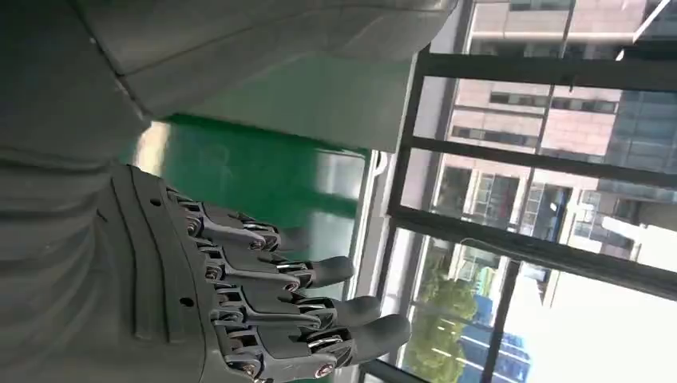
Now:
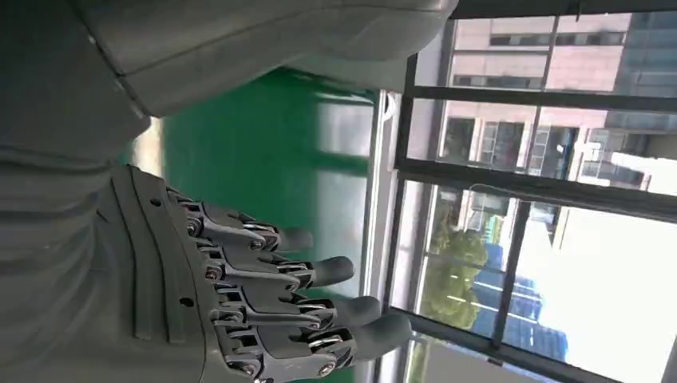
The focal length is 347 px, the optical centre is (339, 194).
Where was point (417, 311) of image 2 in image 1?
[400, 361]
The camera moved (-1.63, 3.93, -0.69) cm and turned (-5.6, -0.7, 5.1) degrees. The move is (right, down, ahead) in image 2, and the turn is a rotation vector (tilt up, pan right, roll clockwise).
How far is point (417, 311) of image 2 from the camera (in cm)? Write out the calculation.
Same point in image 1: (400, 361)
Lens distortion: small
Without the rotation = (400, 361) rotated by (5.6, 0.7, -5.1) degrees = (414, 315)
Parallax in y = 315 - 311 = 4 px, too small to triangulate
Depth by eye ≈ 267.2 cm
